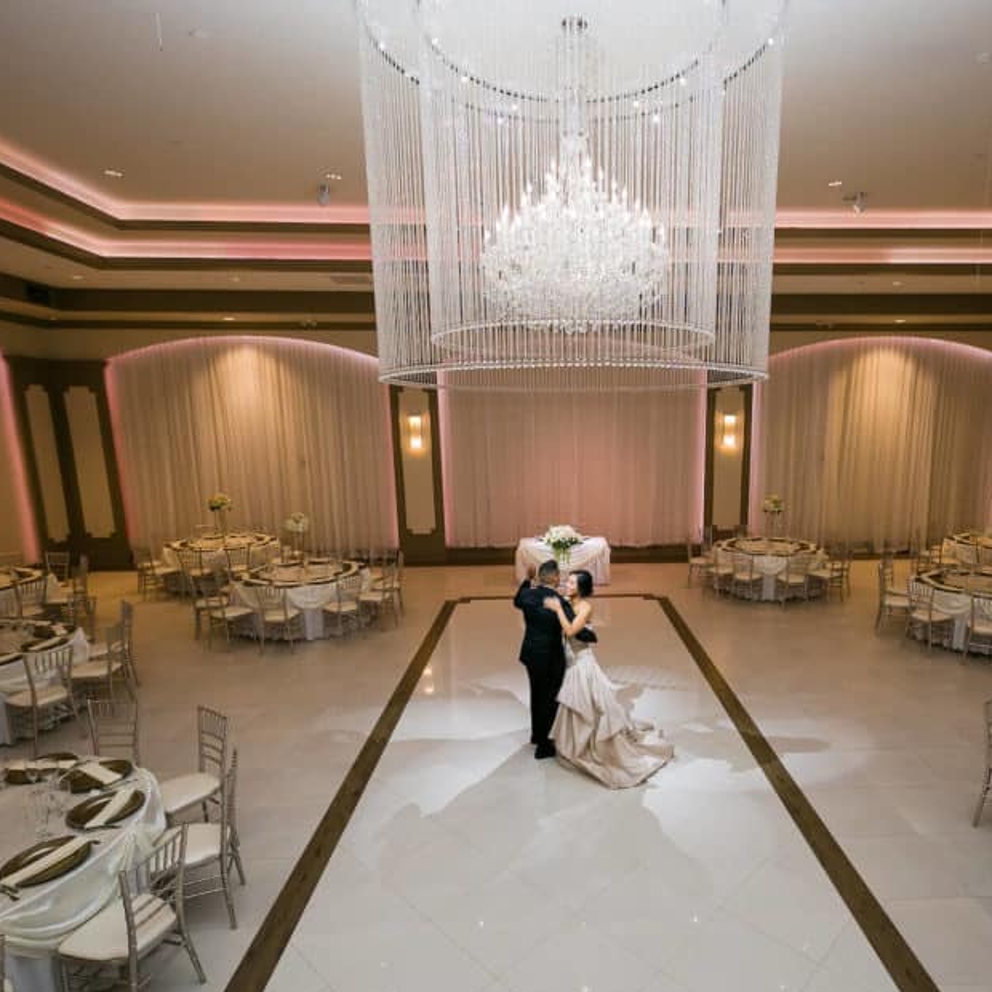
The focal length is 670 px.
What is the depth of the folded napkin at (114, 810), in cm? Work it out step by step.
Opposite edges: (134, 789), (96, 829)
Actual size ≈ 26.6 cm
Apparent size = sqrt((134 - 96)^2 + (829 - 789)^2) = 55 px
Depth = focal length * actual size / apparent size = 670 * 26.6 / 55 = 324.0 cm
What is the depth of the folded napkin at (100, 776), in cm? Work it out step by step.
Opposite edges: (69, 775), (130, 773)
Actual size ≈ 32.6 cm
Apparent size = sqrt((130 - 69)^2 + (775 - 773)^2) = 61 px
Depth = focal length * actual size / apparent size = 670 * 32.6 / 61 = 358.1 cm
